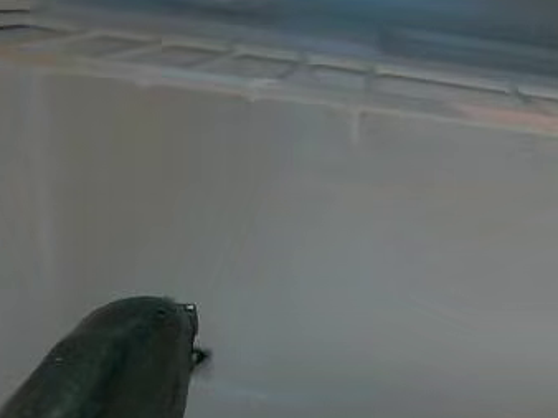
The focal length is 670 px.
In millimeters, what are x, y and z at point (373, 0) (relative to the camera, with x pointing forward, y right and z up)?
(423, 60, 129)

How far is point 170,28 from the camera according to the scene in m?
0.308

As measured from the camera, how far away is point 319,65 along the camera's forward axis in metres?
0.284

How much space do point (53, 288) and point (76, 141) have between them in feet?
0.234

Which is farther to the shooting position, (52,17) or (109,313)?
(52,17)

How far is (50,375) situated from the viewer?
7.3 centimetres

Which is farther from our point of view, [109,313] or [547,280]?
[547,280]

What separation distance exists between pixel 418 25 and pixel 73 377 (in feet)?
1.268

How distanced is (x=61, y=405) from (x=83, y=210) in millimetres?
273

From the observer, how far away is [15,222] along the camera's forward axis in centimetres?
30.5

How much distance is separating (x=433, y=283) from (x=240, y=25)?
15.3 cm

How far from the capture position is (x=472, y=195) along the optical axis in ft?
0.978

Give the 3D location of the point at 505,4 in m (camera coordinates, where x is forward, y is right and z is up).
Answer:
(0.403, 0.138, 0.125)

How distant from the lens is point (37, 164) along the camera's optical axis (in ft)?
1.024

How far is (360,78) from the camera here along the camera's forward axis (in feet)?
0.896

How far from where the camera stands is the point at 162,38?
288 millimetres

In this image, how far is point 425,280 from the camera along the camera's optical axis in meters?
0.323

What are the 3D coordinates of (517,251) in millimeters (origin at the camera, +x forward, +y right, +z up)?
(308, 113, -20)

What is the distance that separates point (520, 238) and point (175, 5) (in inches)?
7.99
